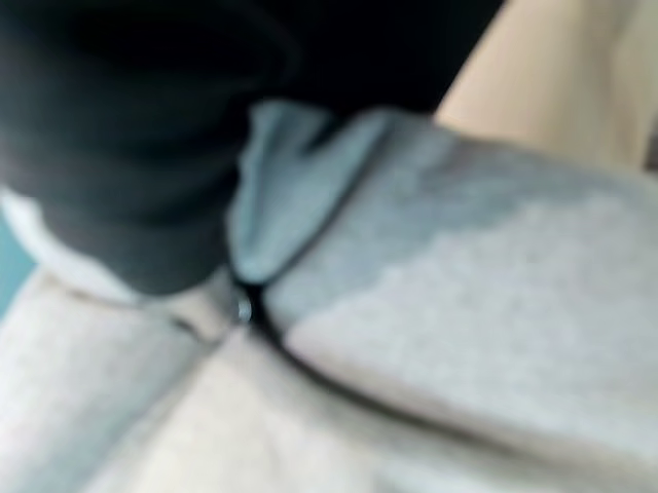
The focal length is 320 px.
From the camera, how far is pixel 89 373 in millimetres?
87

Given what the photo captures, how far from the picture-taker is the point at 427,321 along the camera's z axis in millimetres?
66

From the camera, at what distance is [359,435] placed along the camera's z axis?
7.0 centimetres

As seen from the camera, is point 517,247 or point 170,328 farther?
point 170,328

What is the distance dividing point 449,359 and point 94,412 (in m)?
0.090

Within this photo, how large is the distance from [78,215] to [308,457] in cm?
7.0

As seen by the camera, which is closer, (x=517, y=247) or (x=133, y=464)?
(x=517, y=247)

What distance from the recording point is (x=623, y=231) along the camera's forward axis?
0.057 metres

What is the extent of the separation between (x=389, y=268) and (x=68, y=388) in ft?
0.293

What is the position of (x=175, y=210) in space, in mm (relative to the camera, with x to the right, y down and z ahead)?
(-28, -11, 66)

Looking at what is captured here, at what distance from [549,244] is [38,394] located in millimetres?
126

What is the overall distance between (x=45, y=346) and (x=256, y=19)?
95 mm

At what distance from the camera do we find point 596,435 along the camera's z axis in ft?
0.188

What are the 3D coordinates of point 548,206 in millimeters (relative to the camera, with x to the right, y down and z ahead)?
(44, -10, 61)

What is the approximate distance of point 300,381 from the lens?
0.076 metres

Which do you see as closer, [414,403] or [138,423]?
[414,403]

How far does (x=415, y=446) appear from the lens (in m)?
0.067

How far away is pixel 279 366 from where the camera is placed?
79 millimetres

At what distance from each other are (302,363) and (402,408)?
0.024 m

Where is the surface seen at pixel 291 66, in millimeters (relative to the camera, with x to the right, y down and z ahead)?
(-4, -40, 66)

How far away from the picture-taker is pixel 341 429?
0.233 feet
